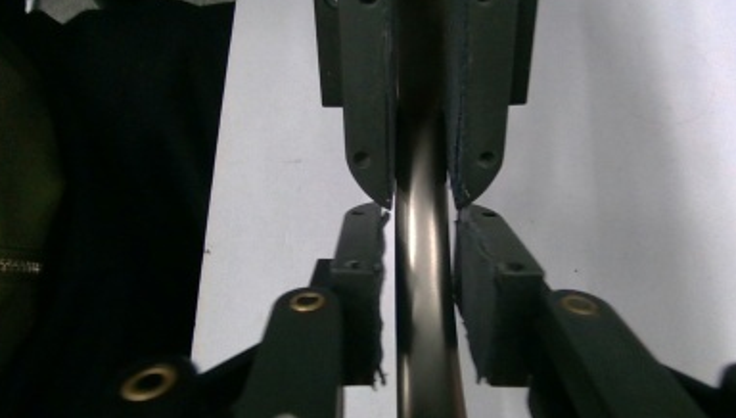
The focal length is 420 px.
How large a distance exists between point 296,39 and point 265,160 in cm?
5.5

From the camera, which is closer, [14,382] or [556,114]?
[556,114]

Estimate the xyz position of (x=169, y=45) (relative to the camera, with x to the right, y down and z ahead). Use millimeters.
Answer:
(-118, -98, 250)

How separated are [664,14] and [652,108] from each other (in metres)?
0.044

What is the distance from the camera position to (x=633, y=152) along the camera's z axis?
0.497 feet

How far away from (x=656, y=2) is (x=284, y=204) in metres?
0.172

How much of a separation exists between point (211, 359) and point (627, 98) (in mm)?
180

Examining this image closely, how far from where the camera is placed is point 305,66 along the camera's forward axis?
17.1 centimetres

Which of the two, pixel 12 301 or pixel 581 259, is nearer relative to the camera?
pixel 581 259

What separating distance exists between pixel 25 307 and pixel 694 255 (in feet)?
0.911

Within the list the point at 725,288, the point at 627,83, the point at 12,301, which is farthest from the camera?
the point at 12,301

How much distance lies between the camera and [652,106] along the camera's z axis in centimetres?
15.6

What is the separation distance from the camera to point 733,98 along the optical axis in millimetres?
154

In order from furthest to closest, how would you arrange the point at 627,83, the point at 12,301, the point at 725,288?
1. the point at 12,301
2. the point at 627,83
3. the point at 725,288

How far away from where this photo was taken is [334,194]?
0.507 feet

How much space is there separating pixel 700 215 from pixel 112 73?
0.293m

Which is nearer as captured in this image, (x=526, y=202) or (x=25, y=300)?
(x=526, y=202)

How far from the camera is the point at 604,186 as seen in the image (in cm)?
14.9

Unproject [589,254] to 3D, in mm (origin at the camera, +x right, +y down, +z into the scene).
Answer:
(77, 16, 143)

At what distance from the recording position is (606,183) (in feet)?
0.489

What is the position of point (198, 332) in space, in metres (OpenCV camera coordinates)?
(-0.058, 0.042, 0.144)

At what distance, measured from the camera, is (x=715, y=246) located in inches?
5.53

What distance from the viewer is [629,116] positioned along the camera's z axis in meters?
0.155
